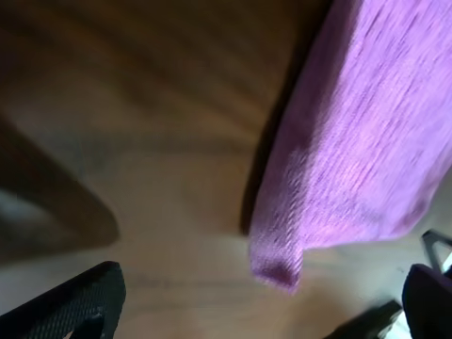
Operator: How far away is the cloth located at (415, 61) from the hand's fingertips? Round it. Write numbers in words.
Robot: fifteen centimetres
